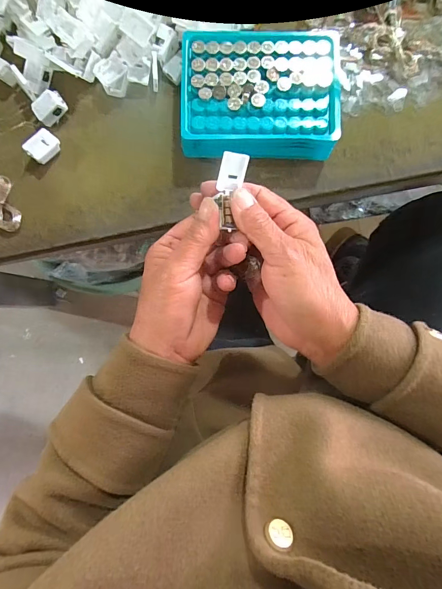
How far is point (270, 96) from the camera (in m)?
0.286
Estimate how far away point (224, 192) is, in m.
0.243
